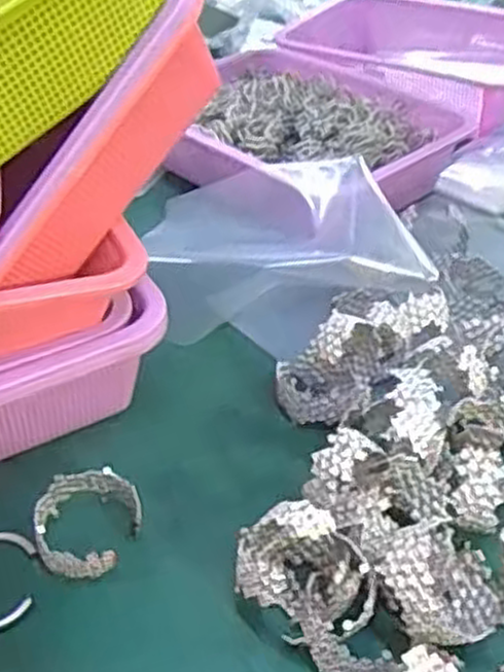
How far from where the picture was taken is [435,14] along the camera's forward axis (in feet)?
3.466

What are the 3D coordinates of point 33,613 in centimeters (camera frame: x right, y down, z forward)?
(-12.1, 15.3, 42.5)

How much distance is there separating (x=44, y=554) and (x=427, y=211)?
51.2 cm

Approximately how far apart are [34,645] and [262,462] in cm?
18.2

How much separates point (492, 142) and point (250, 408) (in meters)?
0.435

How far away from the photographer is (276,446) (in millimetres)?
529

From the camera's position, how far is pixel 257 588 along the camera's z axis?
402 millimetres

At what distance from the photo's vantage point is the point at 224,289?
25.54 inches

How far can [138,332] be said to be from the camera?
0.480 metres

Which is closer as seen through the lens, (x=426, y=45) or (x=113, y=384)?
(x=113, y=384)

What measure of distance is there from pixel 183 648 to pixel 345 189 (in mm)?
383

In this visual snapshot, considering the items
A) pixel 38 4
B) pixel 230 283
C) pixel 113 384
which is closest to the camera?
pixel 38 4

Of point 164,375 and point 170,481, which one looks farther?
point 164,375

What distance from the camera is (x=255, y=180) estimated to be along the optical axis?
68.1cm

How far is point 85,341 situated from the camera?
0.473 meters

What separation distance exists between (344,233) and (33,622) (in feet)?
1.247

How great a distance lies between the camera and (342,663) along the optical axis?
0.383m

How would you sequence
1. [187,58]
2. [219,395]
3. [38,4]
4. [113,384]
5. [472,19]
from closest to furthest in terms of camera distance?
1. [38,4]
2. [187,58]
3. [113,384]
4. [219,395]
5. [472,19]

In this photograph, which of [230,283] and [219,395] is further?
[230,283]

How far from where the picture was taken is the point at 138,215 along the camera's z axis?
2.555 ft

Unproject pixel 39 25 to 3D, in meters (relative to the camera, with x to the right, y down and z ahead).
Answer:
(-0.104, -0.152, 0.379)

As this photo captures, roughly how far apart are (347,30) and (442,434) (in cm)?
70.9

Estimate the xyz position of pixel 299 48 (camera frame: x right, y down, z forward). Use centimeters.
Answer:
(5.3, -32.8, 90.5)
